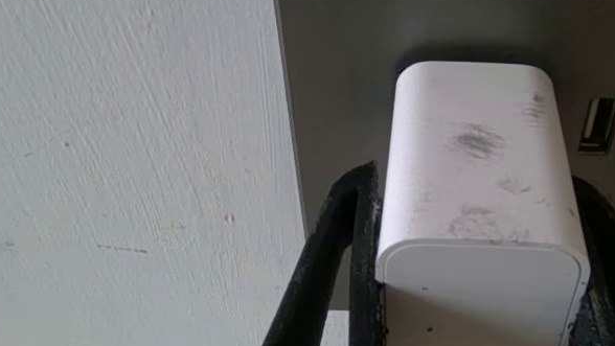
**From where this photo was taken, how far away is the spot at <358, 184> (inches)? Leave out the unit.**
4.8

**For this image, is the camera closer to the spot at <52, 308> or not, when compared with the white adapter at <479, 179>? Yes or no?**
No

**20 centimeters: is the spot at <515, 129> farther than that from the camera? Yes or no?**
No

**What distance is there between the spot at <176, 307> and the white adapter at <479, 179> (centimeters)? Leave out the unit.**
11.8

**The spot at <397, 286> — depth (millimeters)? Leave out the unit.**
98

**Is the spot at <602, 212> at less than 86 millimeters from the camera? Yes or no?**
No

